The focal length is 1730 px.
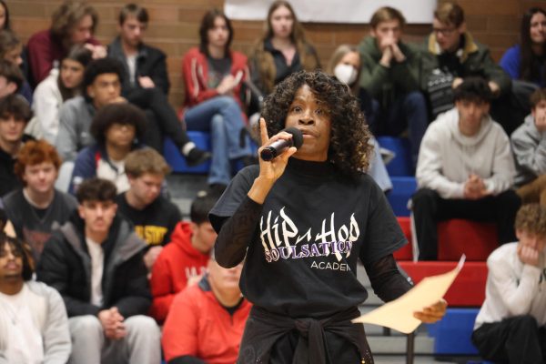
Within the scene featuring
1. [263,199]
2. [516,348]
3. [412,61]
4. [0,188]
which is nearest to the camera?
[263,199]

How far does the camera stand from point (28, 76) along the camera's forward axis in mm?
12778

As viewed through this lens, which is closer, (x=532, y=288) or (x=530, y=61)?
(x=532, y=288)

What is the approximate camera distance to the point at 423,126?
12.3 meters

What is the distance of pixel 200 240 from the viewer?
30.4 feet

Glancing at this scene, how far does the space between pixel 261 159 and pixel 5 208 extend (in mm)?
5476

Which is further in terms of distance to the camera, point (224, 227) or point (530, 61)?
point (530, 61)

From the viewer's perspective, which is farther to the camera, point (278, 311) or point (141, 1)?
point (141, 1)

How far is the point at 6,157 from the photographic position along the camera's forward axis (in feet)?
34.1

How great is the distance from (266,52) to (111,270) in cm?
421

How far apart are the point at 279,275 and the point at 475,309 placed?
5.37 m

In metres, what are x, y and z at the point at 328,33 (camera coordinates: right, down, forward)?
(0.46, -1.23, 14.33)

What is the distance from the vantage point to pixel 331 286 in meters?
4.47

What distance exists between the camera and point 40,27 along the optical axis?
45.0 ft

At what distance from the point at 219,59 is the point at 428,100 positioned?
1.60 m

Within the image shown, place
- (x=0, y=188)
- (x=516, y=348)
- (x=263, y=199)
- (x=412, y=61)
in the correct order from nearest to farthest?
1. (x=263, y=199)
2. (x=516, y=348)
3. (x=0, y=188)
4. (x=412, y=61)

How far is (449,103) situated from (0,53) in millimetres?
3156

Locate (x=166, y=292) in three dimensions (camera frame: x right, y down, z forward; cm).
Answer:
(-57, 59, 925)

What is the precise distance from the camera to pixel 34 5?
13.7 metres

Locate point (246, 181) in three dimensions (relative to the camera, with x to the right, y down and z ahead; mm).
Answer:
(-71, -1, 4596)

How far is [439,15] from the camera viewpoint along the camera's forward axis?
40.9ft

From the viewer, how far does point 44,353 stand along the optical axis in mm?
8035

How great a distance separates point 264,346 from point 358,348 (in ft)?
0.85
